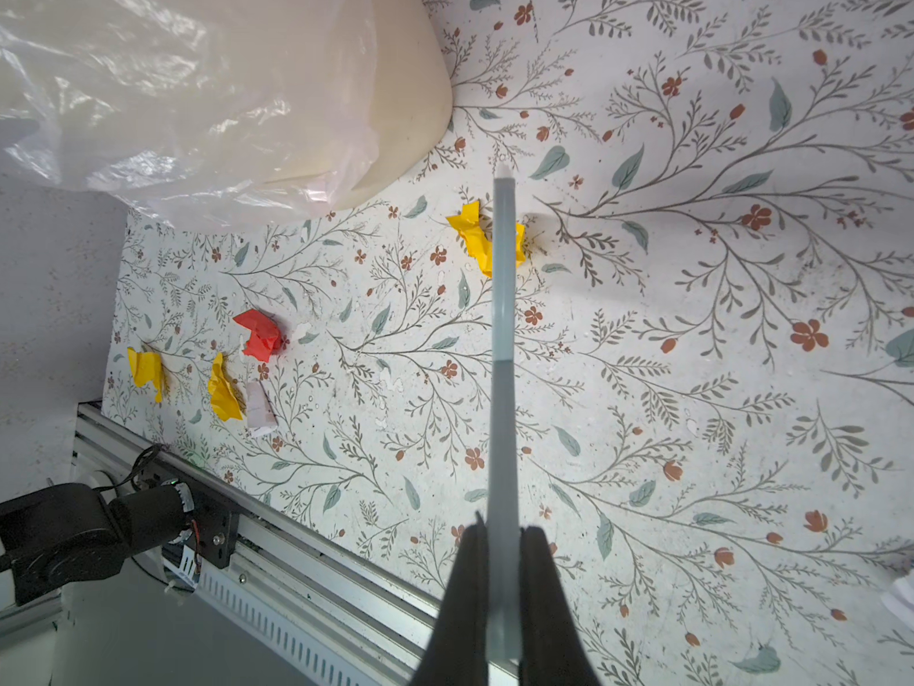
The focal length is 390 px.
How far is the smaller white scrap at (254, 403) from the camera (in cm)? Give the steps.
True size ≈ 5.6 cm
Endpoints: (246, 384), (266, 433)
Apparent size = sqrt((266 - 246)^2 + (433 - 384)^2) = 53 px
Distance from the camera = focal length * true size / apparent size = 390 * 5.6 / 53 = 41.2 cm
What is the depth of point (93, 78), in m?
0.16
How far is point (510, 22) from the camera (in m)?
0.33
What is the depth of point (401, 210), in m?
0.37
